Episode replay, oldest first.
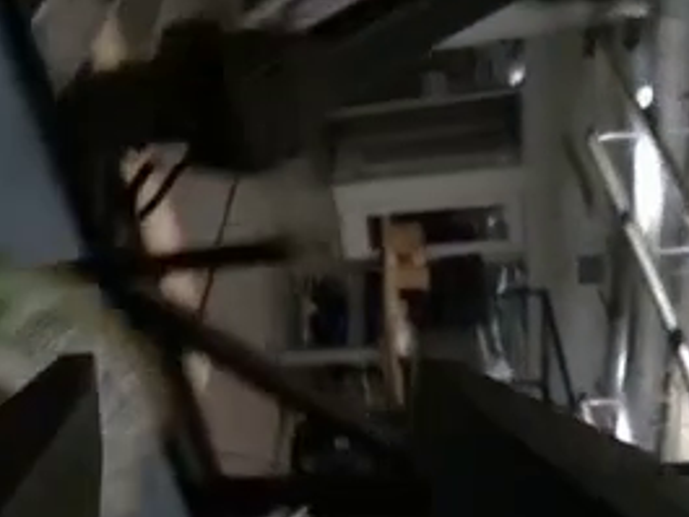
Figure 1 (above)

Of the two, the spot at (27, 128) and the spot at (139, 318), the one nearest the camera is the spot at (27, 128).
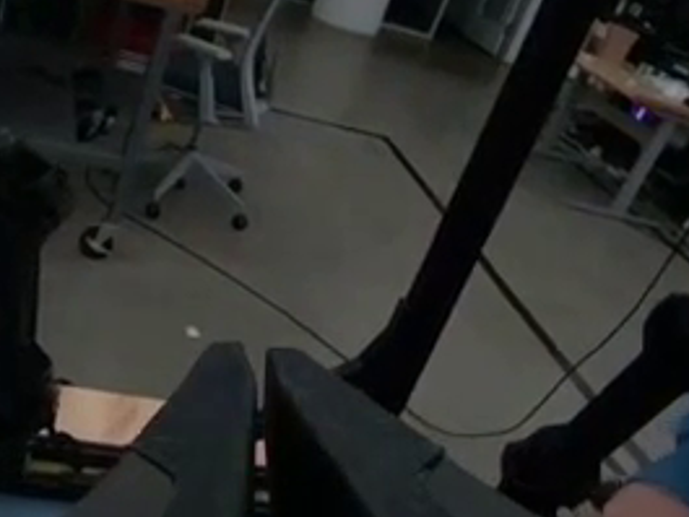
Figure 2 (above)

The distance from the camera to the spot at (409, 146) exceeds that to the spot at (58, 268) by 2703 mm.
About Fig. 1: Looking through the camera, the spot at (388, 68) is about 517 mm away.
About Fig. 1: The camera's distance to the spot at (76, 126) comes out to 499 mm.
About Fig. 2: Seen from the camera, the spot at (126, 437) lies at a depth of 924 mm.
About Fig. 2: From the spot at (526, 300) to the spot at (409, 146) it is 1739 mm.
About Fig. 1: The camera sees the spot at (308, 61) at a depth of 484 mm.
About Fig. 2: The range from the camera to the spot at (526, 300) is 4091 mm.
